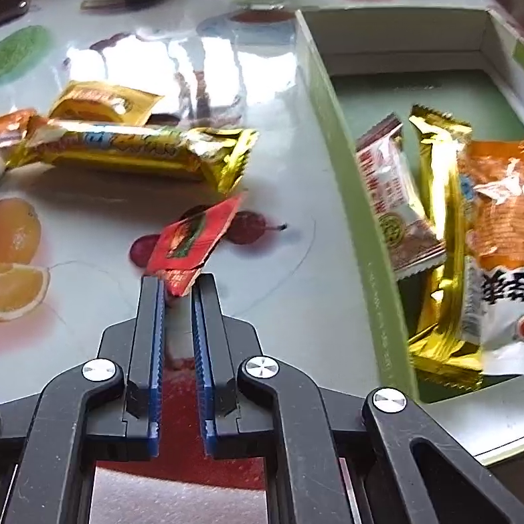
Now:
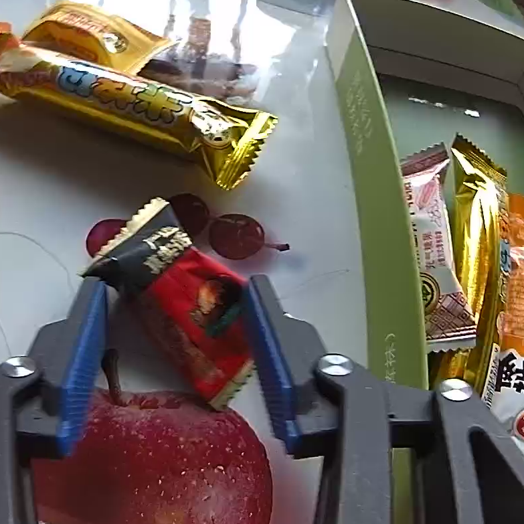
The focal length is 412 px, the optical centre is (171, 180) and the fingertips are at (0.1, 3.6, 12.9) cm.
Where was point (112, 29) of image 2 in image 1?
[118, 95]
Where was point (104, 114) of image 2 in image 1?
[124, 159]
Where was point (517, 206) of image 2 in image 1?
[486, 150]
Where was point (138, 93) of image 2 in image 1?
[146, 137]
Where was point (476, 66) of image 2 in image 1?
[434, 46]
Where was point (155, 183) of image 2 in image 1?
[174, 203]
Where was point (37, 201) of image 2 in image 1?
[86, 235]
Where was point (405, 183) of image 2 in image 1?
[363, 153]
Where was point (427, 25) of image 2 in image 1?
[376, 23]
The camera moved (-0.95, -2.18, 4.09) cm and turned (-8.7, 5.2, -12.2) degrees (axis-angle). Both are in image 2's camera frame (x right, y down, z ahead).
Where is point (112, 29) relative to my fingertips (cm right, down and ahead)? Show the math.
Same point in image 1: (118, 95)
Lens distortion: too large to triangulate
Depth ~ 18.2 cm
Right of the camera ~ -2.8 cm
Down from the camera ~ -7.0 cm
From the fingertips = (right, down, depth) - fingertips = (-2.8, -7.0, 18.2) - (0.1, 3.6, 12.9) = (-2.9, -10.6, 5.3) cm
Would closing now pinch that exact spot? no
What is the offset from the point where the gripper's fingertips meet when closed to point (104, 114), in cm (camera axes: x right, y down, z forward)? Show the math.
Same point in image 1: (124, 159)
Lens distortion: small
Corrected for the turn = (124, 159) rotated by (8.7, -5.2, 12.2) degrees = (97, 81)
Shift in y = 81 - 114 = -33 px
Pixels from centre = 81 - 180 = -99 px
Depth = (focal length * move down - pixels from centre * move ahead) / shift = (412 * (-2.18) - (-99) * 4.09) / (-33) = (-898.16 - (-404.91)) / (-33) = -493.25 / (-33) = 14.9 cm
Right of the camera = (x - centre x) * depth / focal length = (104 - 171) * 14.9 / 412 = -2.4 cm
Down from the camera = (y - centre y) * depth / focal length = (114 - 180) * 14.9 / 412 = -2.4 cm
From the fingertips = (right, down, depth) - fingertips = (-2.4, -2.4, 14.9) - (0.1, 3.6, 12.9) = (-2.5, -6.0, 2.0) cm
Would closing now pinch that exact spot? no
